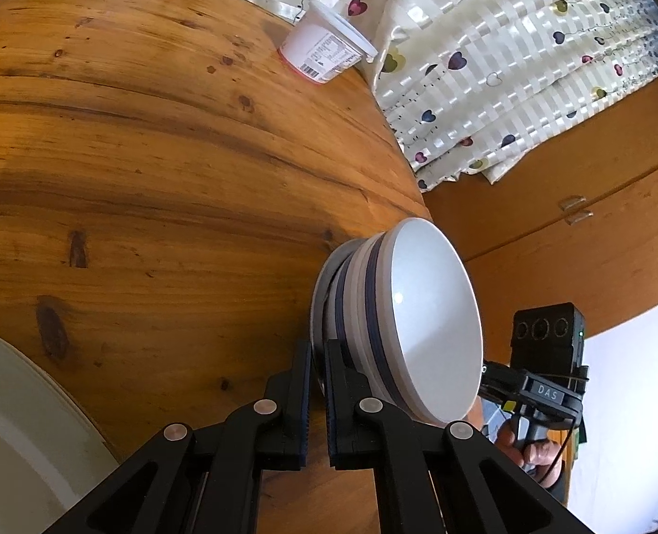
Of the spot at pixel (542, 374) and the table at pixel (153, 171), the one nearer the lens is the table at pixel (153, 171).
Of the spot at pixel (166, 152) and the spot at pixel (225, 73), the one nearer the lens is the spot at pixel (166, 152).
Of the spot at pixel (201, 125) and the spot at pixel (302, 519), the one nearer the lens is the spot at pixel (302, 519).
Of the spot at pixel (195, 390) and the spot at pixel (442, 267), the one nearer the lens is the spot at pixel (195, 390).
